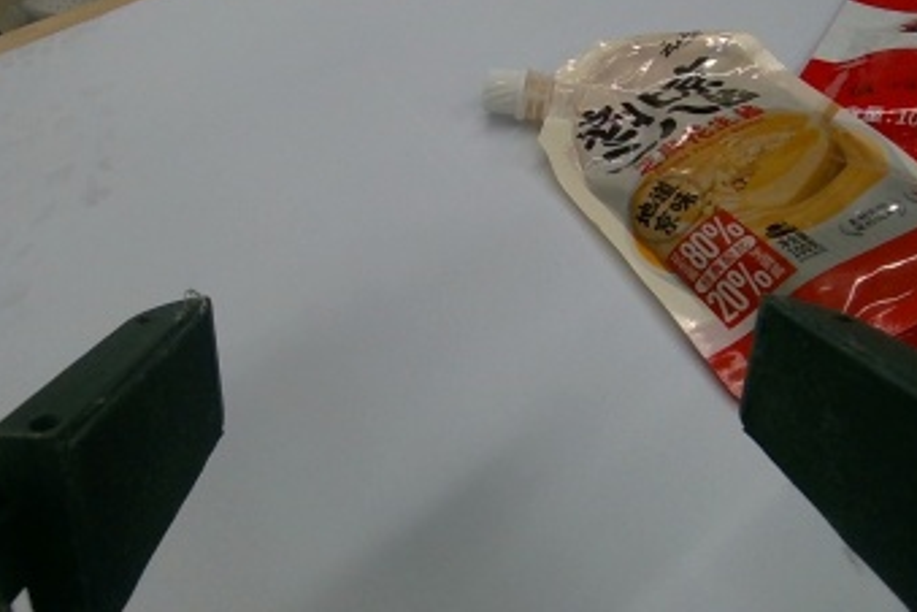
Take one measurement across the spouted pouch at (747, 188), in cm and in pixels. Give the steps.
Physical span ≈ 8.8 cm
Edges: (641, 280), (840, 109)
Apparent span = √((840 - 641)² + (280 - 109)²) = 262 px
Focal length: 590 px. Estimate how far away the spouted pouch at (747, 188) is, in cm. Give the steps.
Distance = focal length × physical span / apparent span = 590 × 8.8 / 262 = 19.8 cm
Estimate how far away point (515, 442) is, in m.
0.158
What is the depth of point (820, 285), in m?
0.149
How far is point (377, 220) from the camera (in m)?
0.219
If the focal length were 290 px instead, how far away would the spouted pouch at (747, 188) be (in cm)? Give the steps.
Distance = focal length × physical span / apparent span = 290 × 8.8 / 262 = 9.7 cm
